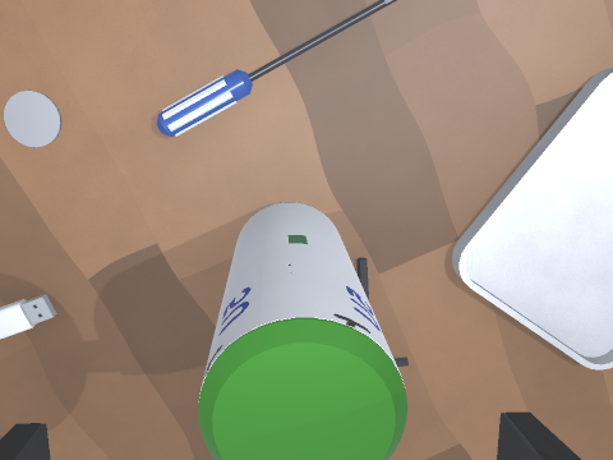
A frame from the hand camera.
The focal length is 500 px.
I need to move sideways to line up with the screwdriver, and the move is 0.5 inches left.
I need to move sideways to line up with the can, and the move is 0.2 inches right.
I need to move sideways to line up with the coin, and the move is 4.4 inches left.
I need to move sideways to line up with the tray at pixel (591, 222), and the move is 6.2 inches right.
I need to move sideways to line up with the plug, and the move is 5.1 inches left.
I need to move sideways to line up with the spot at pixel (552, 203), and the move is 5.4 inches right.
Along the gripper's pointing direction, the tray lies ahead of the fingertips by 5.7 inches.
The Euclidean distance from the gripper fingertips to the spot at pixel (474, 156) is 7.2 inches.
